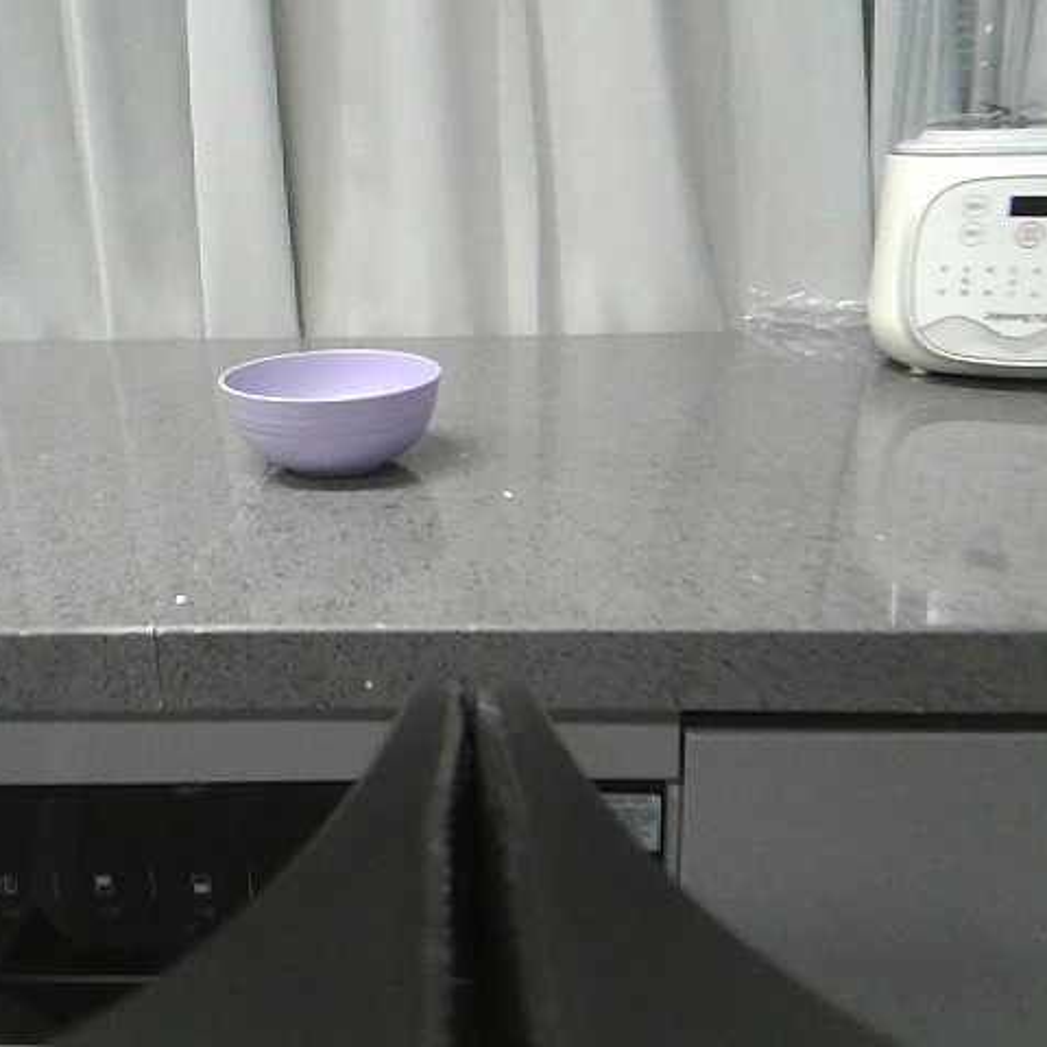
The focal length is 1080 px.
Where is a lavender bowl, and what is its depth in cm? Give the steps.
Pixel: (326, 413)
Opposite edges: (232, 412), (432, 412)
Apparent size = 432 - 232 = 200 px
True size ≈ 11.4 cm
Distance from the camera = focal length * true size / apparent size = 1080 * 11.4 / 200 = 61.6 cm
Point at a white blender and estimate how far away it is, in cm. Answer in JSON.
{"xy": [1024, 227], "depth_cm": 74.7}
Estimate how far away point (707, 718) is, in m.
0.47
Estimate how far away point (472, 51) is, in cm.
98.6
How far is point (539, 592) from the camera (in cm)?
48.2
